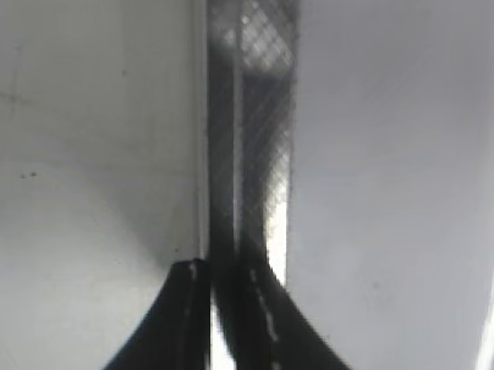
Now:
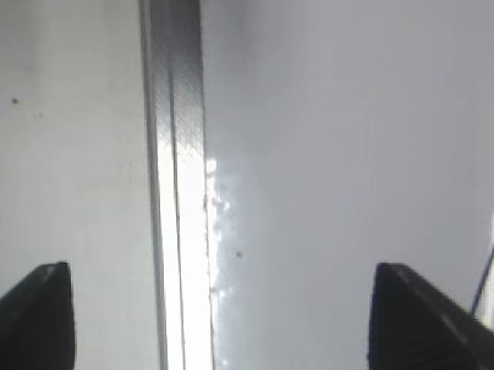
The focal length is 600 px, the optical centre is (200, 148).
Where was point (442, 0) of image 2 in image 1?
out of view
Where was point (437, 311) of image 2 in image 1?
on the gripper
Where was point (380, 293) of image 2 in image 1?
on the gripper
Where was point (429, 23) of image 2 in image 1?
out of view
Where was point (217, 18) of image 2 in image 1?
[329, 8]
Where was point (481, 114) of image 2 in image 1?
out of view
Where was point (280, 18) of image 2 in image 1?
[438, 8]
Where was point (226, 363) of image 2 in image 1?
out of view
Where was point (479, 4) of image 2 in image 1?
out of view
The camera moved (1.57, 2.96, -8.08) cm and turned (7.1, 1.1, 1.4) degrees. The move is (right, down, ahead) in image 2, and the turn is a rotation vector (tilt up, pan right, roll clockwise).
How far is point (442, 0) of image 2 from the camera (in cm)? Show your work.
Same point in image 1: out of view, so can't triangulate
Depth by eye: about 20.4 cm
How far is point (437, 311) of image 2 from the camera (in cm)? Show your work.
Same point in image 1: it moves with the camera, so can't triangulate
Depth by eye: about 9.5 cm
